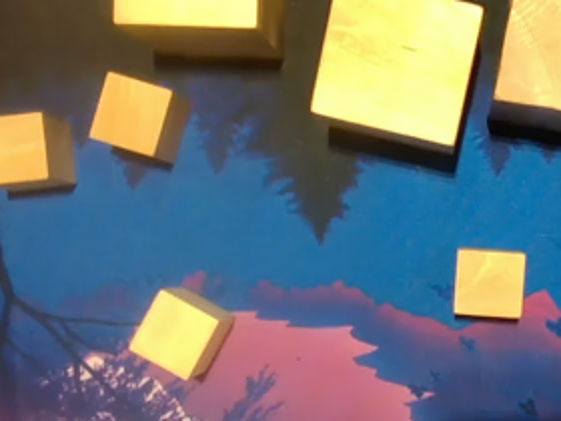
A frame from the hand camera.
The estimated depth of the spot at (1, 143) from the camera is forty-two centimetres.
Taking depth into account, the spot at (123, 13) and the spot at (253, 195) are ten centimetres apart.
From the lens, the spot at (331, 359) is about forty-two centimetres away.
The spot at (253, 195) appears at a camera distance of forty-three centimetres.
The range from the camera to the spot at (119, 229) is forty-four centimetres.
